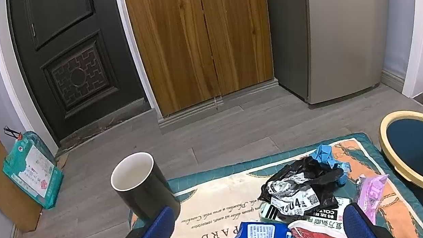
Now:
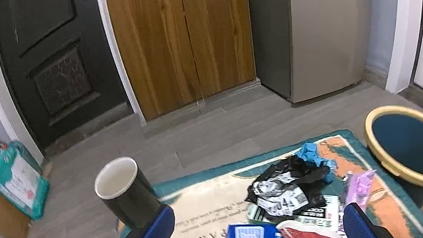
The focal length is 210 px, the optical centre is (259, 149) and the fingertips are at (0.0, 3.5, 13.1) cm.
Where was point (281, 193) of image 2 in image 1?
[294, 193]
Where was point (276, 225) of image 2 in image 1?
[288, 224]
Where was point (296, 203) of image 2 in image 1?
[308, 204]
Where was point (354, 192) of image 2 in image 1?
[366, 195]
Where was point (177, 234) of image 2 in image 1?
[189, 229]
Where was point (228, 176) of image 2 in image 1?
[243, 174]
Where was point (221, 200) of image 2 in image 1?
[235, 197]
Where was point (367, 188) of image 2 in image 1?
[378, 192]
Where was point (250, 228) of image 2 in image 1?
[262, 226]
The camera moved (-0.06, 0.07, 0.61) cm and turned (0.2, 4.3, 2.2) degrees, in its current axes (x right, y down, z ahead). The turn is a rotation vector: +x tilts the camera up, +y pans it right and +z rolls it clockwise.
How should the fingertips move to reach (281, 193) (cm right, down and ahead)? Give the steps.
In image 1: (294, 193)
Lens distortion: small
Corrected for the turn = (294, 193) rotated by (-0.2, -4.3, -2.2) degrees = (280, 192)
Disparity in x = 280 − 281 = -1 px, too small to triangulate
Estimated depth ≈ 28.0 cm
Right of the camera ≈ 3.1 cm
Down from the camera ≈ 6.0 cm
From the fingertips = (right, down, depth) − fingertips = (3.1, 6.0, 28.0) − (0.0, 3.5, 13.1) = (3.1, 2.5, 14.9) cm
Would closing now pinch that exact spot? no
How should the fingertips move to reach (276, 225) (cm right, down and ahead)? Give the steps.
In image 1: (288, 224)
Lens distortion: small
Corrected for the turn = (288, 224) rotated by (-0.2, -4.3, -2.2) degrees = (275, 223)
Disparity in y = 223 − 225 = -2 px, too small to triangulate
Estimated depth ≈ 26.0 cm
Right of the camera ≈ 2.3 cm
Down from the camera ≈ 9.8 cm
From the fingertips = (right, down, depth) − fingertips = (2.3, 9.8, 26.0) − (0.0, 3.5, 13.1) = (2.3, 6.3, 12.9) cm
Would closing now pinch that exact spot? no
